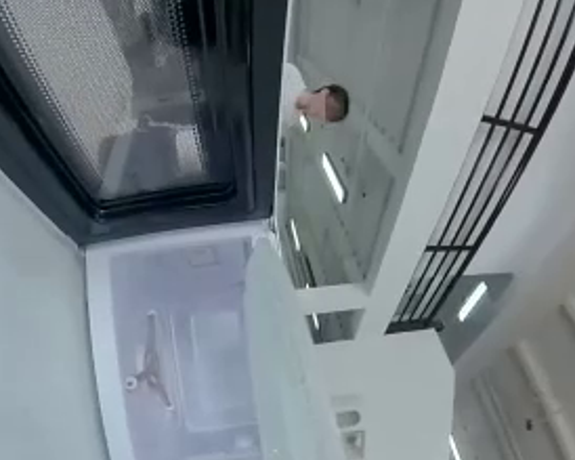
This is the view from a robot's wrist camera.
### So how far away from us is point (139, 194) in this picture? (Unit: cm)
34.7 cm

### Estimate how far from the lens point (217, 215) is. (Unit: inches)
14.3 in

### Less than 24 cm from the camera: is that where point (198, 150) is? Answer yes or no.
No

